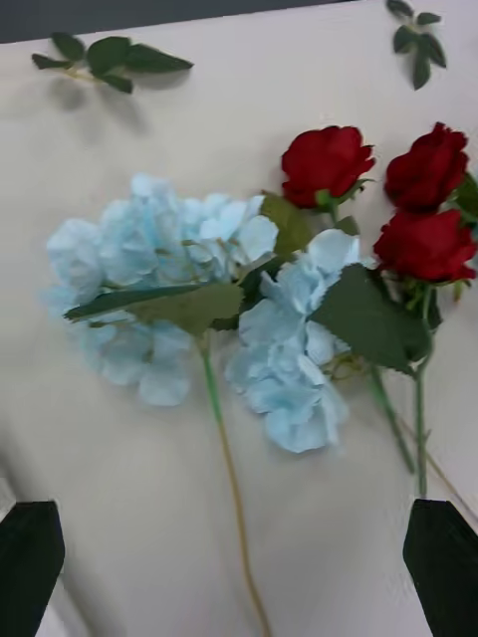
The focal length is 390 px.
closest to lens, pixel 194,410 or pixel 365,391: pixel 194,410
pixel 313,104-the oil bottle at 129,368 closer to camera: not visible
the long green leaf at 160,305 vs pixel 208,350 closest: the long green leaf at 160,305
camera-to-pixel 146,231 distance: 0.214 m
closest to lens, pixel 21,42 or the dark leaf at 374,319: the dark leaf at 374,319
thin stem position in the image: 232,480
